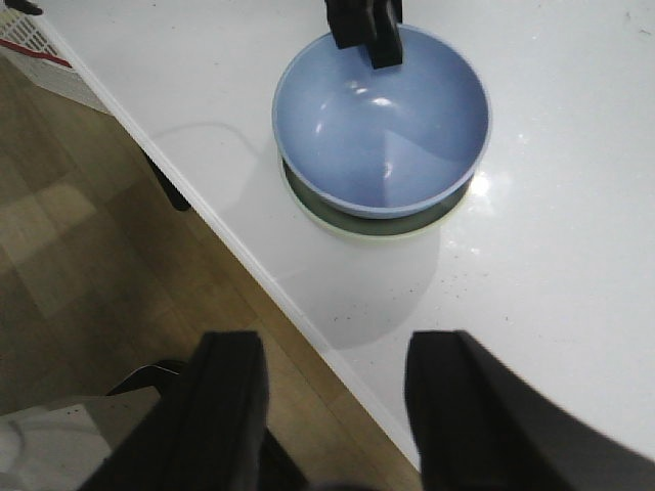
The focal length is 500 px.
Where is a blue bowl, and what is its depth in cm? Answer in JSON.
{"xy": [383, 142], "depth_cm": 37.5}
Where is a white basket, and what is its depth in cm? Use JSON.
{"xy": [18, 33], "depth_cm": 127.2}
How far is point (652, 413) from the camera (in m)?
0.319
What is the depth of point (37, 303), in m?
1.212
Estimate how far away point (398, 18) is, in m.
0.331
